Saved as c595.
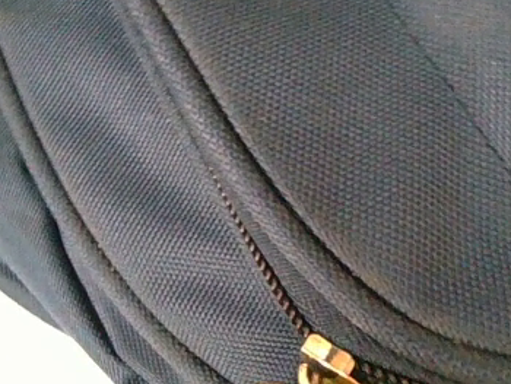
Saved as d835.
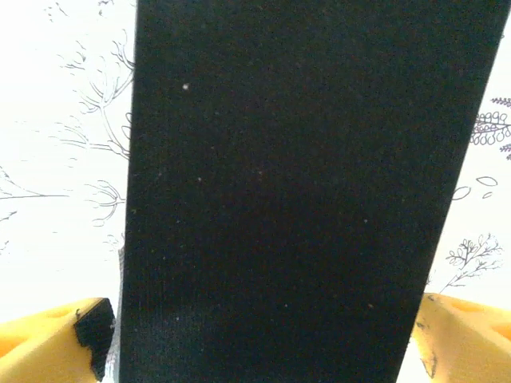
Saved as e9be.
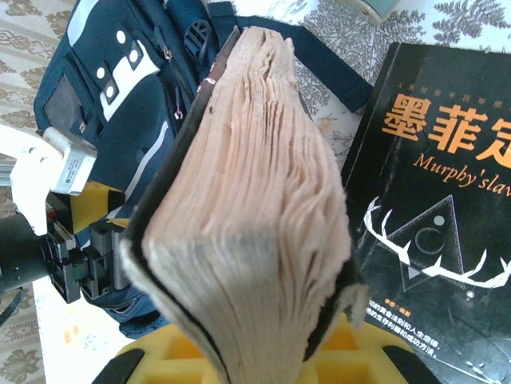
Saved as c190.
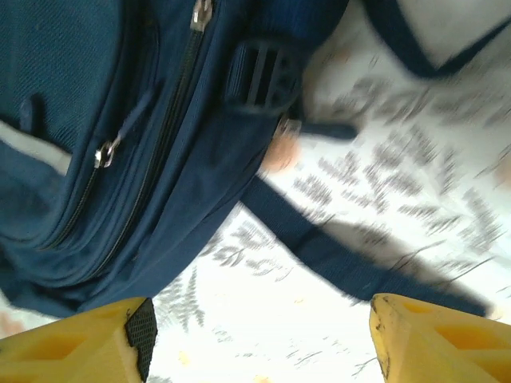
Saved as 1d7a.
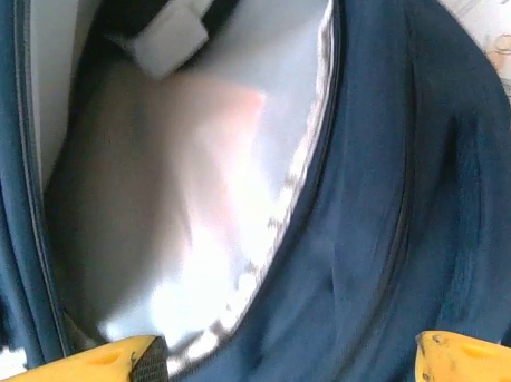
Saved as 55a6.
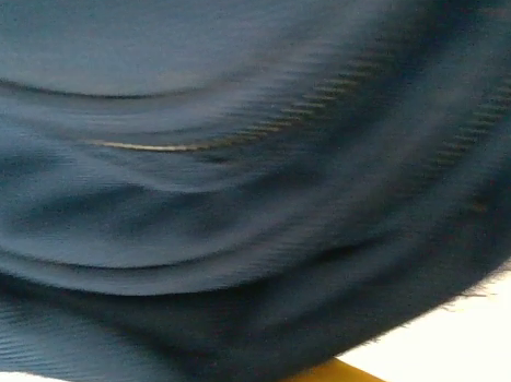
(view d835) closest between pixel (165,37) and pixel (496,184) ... pixel (165,37)
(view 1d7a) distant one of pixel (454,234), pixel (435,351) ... pixel (454,234)
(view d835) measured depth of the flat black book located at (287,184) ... 7.2 cm
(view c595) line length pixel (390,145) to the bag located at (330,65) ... 1.5 cm
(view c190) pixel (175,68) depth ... 14.4 cm
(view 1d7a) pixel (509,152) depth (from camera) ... 16.2 cm
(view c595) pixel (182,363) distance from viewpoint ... 10.7 cm
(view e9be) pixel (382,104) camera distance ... 21.8 cm
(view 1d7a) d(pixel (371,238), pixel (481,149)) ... 5.8 cm
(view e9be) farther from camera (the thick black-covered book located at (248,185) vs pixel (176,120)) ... pixel (176,120)
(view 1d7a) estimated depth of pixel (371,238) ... 14.6 cm
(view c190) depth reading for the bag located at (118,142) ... 14.8 cm
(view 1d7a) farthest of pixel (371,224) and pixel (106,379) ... pixel (371,224)
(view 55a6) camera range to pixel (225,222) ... 13.6 cm
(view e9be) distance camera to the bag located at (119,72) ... 38.7 cm
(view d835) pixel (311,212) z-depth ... 7.3 cm
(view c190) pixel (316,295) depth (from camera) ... 18.9 cm
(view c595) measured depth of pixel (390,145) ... 8.5 cm
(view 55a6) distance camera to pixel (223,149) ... 13.9 cm
